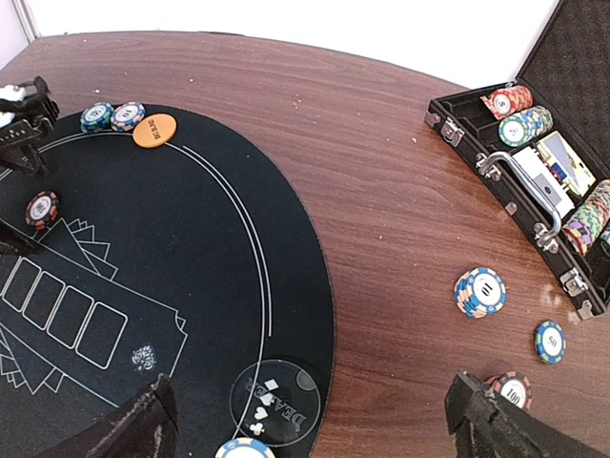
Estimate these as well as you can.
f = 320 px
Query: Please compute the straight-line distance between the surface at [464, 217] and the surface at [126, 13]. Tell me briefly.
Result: Around 637 millimeters.
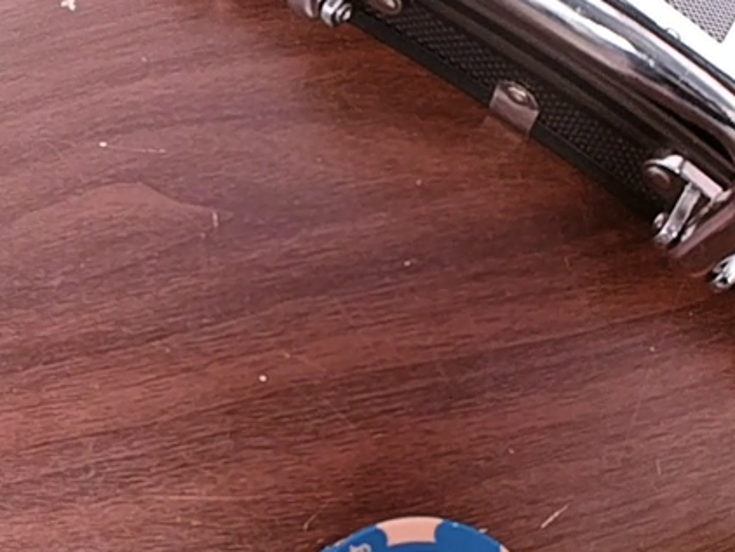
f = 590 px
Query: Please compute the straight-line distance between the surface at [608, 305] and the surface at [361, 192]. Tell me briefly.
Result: Around 60 millimeters.
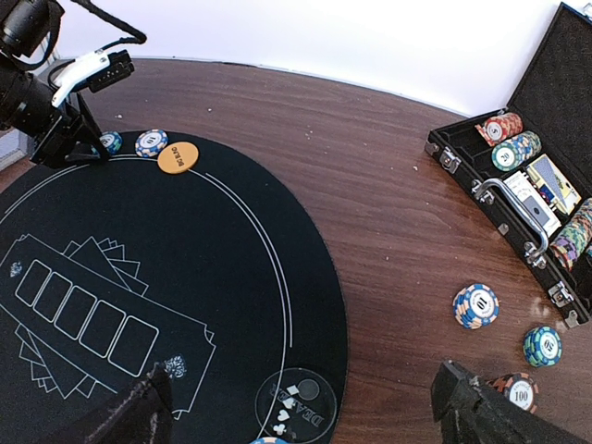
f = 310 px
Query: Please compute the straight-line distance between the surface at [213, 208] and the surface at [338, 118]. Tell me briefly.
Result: Around 210 millimeters.
